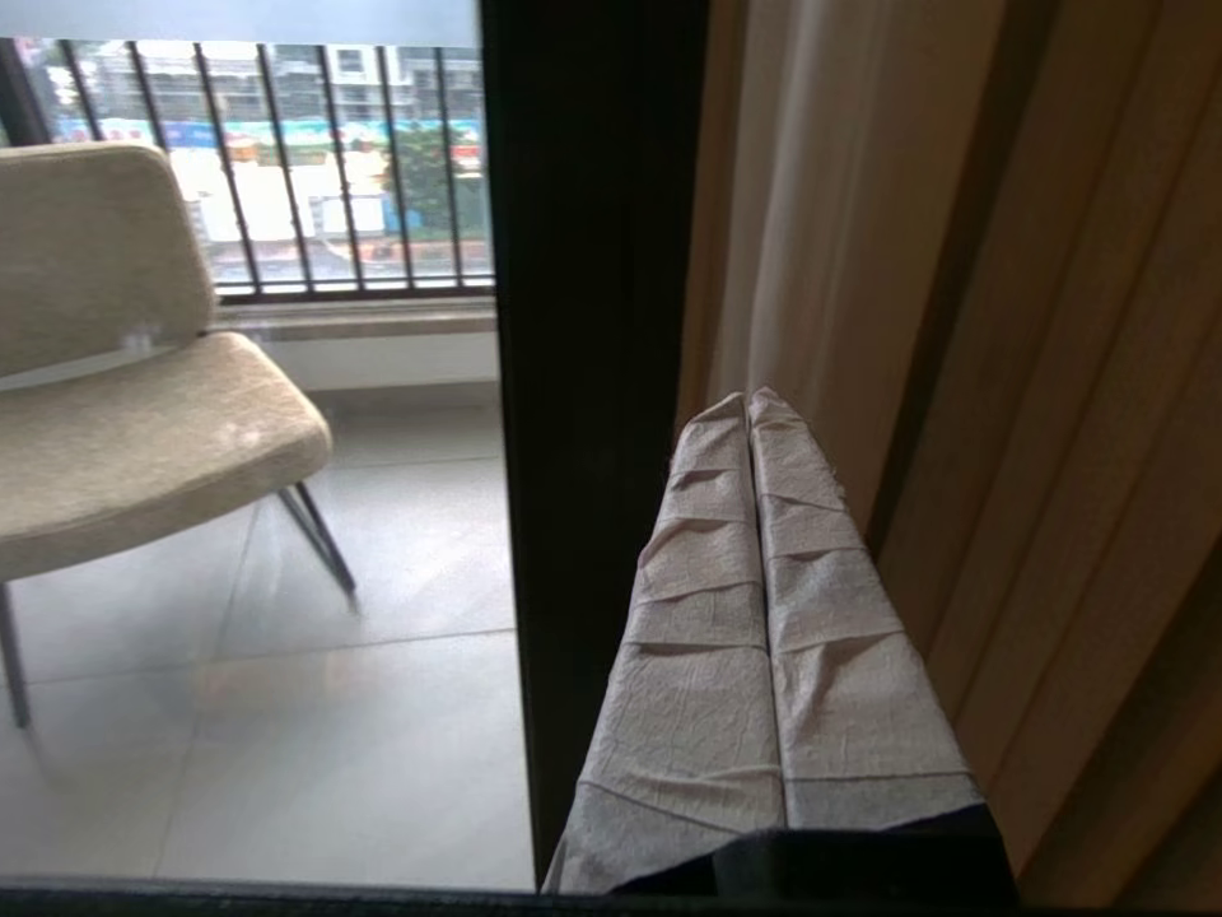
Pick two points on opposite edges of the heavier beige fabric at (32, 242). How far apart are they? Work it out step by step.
Physical size ≈ 38.6 cm
Edge pixels: (21, 149), (47, 364)
Size in pixels = sqrt((47 - 21)^2 + (364 - 149)^2) = 217 px
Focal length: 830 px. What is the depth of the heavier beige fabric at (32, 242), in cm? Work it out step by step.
Depth = focal length * physical size / size in pixels = 830 * 38.6 / 217 = 147.6 cm
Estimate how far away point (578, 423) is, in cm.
58.5
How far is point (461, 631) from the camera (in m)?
1.60
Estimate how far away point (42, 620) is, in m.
1.55
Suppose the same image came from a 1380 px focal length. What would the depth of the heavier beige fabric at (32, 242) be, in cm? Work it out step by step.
Depth = focal length * physical size / size in pixels = 1380 * 38.6 / 217 = 245.5 cm
